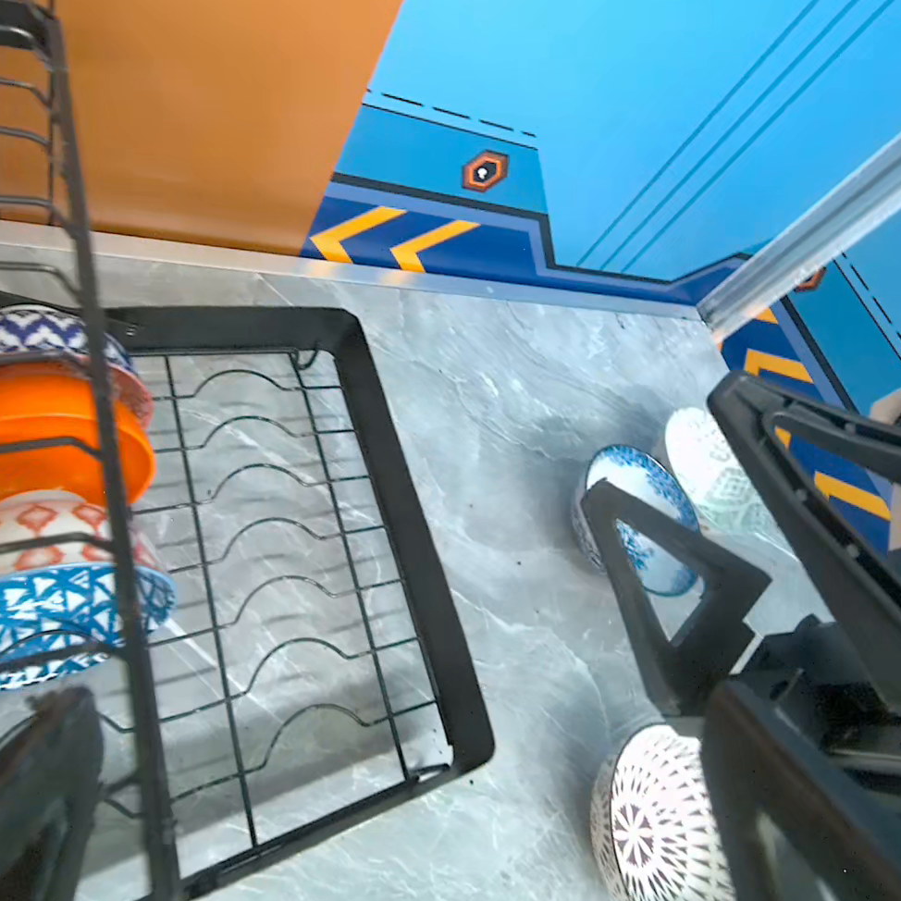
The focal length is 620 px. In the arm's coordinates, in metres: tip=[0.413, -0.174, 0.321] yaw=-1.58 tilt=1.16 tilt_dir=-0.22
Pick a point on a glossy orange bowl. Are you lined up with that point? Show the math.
Glossy orange bowl: pixel (37, 402)
Where the gripper would land if it went straight down: (140, 830)
Error right in the picture ≈ -0.092 m
Error up in the picture ≈ 0.144 m
Picture right, in the arm's axes = (cos(yaw), sin(yaw)) = (cos(-1.58), sin(-1.58)) = (-0.009, -1.000)
Picture up, in the arm's axes = (-sin(yaw), cos(yaw)) = (1.000, -0.009)
Move = error right × picture right + error up × picture up = -0.092 × (-0.009, -1.000) + 0.144 × (1.000, -0.009) = (0.145, 0.091) m
Target = tip + move = (0.413, -0.174) + (0.145, 0.091) = (0.558, -0.083) m
Length of the move = √(0.145² + 0.091²) = 0.171 m
Lined up (within 0.02 m)? 0.171 ≥ 0.02, so no
